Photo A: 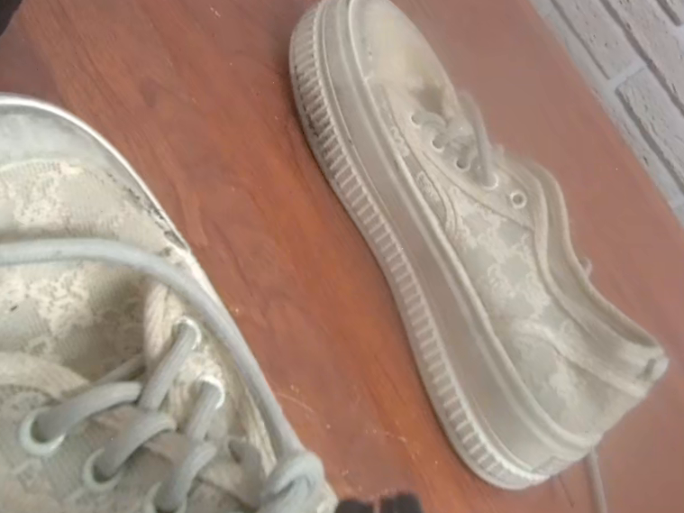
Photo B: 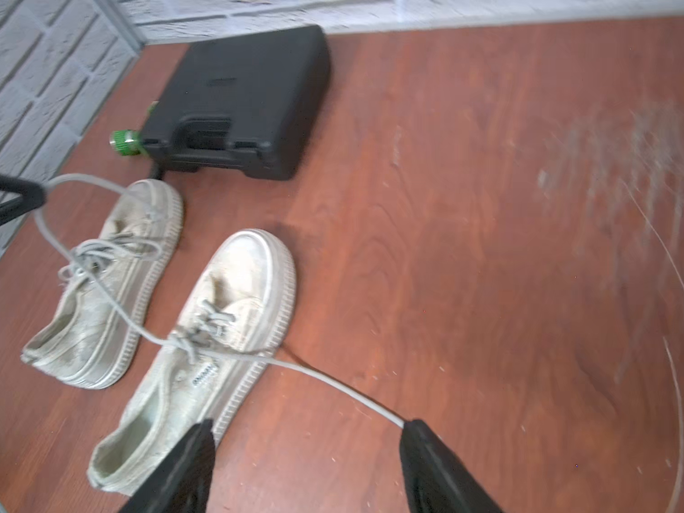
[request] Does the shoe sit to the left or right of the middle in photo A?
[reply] Right
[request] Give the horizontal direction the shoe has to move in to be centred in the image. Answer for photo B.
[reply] Right
